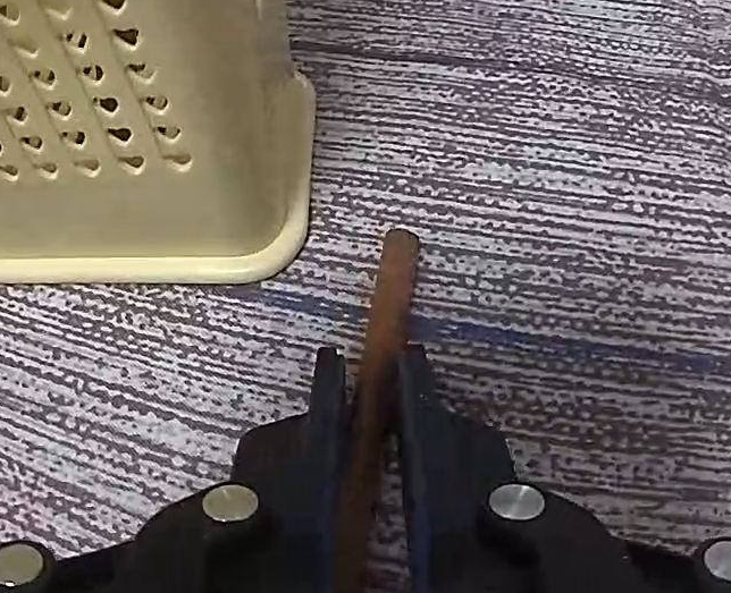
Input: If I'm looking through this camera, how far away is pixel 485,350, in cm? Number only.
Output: 13.6
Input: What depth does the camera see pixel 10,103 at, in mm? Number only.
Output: 103
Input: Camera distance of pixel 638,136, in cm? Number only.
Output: 15.8
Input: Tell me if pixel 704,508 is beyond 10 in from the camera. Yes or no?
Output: No.
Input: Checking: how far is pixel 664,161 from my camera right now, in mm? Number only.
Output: 154
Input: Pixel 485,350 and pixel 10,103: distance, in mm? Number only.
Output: 98
